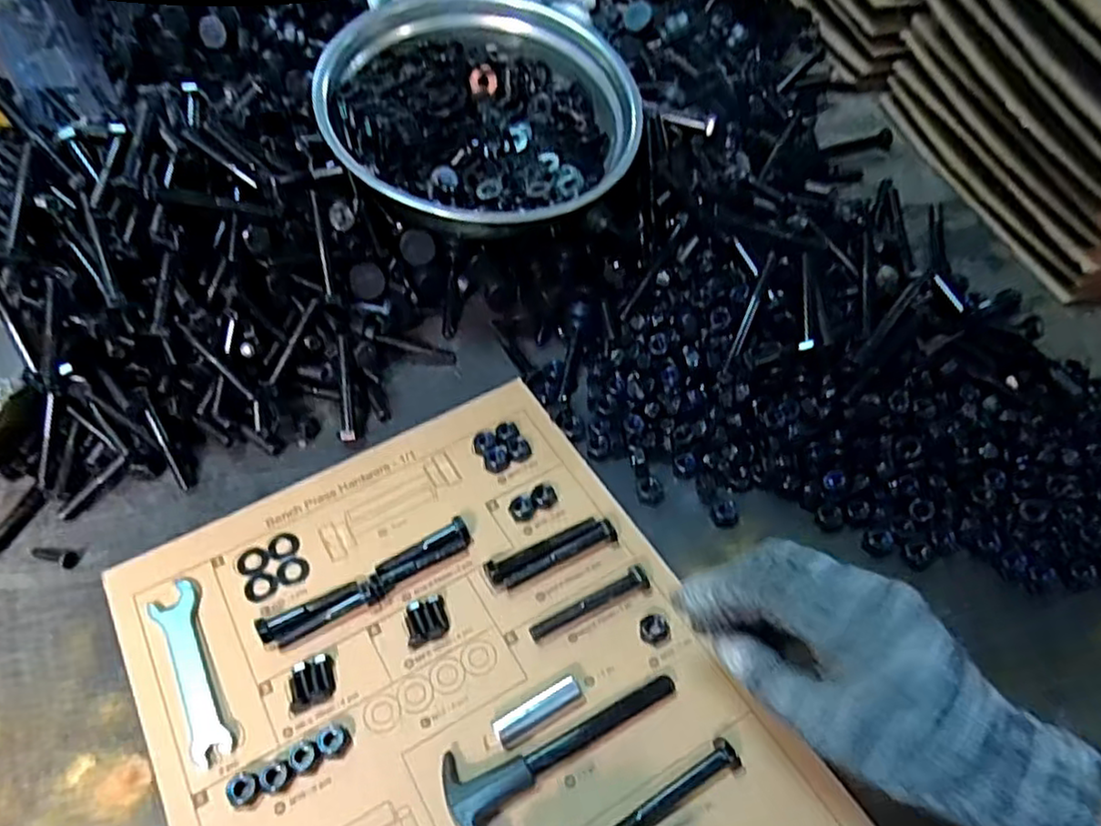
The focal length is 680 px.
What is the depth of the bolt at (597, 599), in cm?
39.5
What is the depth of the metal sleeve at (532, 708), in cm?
36.5
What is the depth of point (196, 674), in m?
0.388
